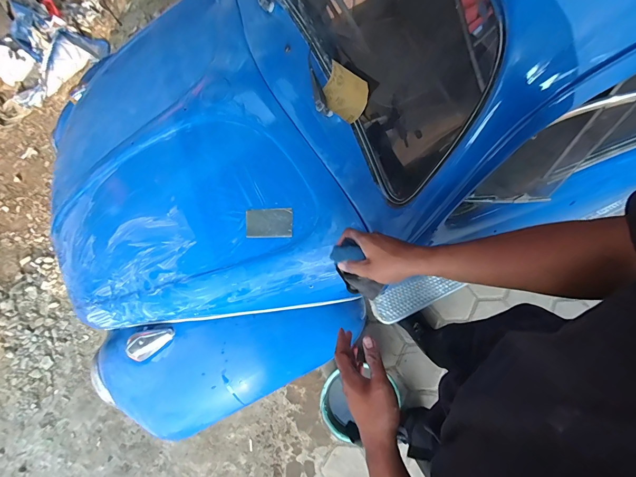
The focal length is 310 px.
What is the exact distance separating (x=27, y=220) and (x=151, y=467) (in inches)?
59.48

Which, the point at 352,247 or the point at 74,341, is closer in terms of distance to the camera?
the point at 352,247

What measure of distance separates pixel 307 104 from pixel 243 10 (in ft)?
1.359

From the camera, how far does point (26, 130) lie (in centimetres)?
194.9

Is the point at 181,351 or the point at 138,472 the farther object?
the point at 138,472

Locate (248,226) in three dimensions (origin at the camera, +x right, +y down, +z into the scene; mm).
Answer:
(-171, -30, 760)

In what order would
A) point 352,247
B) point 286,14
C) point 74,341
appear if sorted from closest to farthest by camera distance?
point 352,247
point 286,14
point 74,341

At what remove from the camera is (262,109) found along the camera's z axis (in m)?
0.802

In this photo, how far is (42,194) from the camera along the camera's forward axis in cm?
184.9

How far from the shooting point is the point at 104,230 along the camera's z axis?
0.880 m

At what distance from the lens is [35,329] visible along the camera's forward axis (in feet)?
5.216

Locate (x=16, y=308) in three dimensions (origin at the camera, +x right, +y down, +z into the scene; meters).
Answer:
(-1.573, 0.365, 1.617)

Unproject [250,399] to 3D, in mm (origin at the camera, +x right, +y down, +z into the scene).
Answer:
(-192, 460, 886)

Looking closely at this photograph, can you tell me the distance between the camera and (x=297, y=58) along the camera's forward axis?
806mm

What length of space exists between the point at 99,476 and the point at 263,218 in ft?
5.005

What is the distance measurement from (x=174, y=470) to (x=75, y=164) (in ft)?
4.399

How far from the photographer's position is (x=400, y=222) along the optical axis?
724 mm

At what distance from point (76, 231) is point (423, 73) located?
62.99 inches

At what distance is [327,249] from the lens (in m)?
0.746

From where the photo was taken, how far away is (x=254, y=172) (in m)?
0.776

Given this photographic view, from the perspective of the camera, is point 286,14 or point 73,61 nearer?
point 286,14

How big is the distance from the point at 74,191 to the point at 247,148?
584 mm

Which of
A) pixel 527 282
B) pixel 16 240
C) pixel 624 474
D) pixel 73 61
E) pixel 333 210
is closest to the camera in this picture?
pixel 624 474
